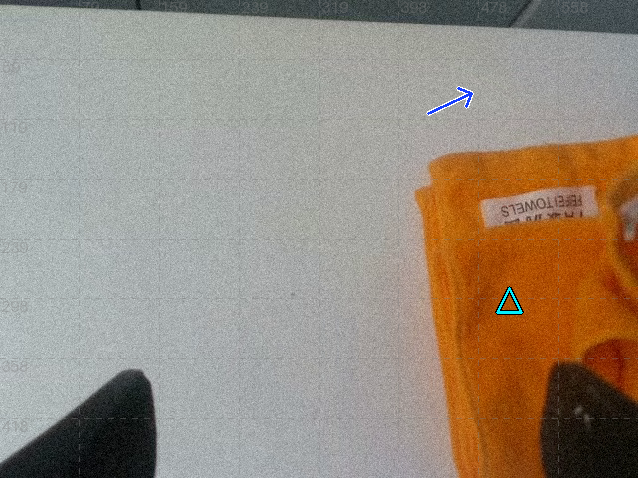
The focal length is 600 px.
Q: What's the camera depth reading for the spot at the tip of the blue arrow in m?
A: about 0.411 m
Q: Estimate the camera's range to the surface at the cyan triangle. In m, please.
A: about 0.346 m
